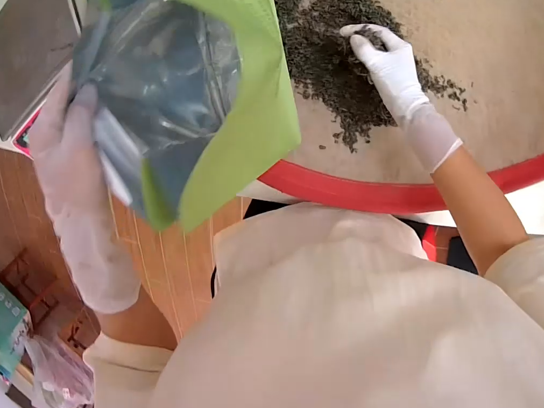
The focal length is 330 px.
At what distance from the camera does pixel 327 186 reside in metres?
0.47

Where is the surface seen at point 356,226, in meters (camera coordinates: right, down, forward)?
(0.113, 0.031, 0.436)

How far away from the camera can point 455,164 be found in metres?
0.32

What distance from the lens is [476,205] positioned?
0.989 feet

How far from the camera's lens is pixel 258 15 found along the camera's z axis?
241 mm

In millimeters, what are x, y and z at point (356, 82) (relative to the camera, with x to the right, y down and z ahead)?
(117, -174, 439)

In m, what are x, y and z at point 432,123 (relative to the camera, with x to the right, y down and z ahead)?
(0.182, -0.091, 0.341)

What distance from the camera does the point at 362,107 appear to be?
45.8 cm

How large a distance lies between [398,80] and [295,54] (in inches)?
6.83

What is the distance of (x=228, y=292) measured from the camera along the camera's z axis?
306 millimetres

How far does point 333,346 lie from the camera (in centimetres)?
21.6

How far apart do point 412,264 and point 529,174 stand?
29.3 cm

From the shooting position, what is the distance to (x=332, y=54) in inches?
16.98

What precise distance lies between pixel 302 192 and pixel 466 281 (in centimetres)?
27.8

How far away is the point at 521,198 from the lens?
0.48 m
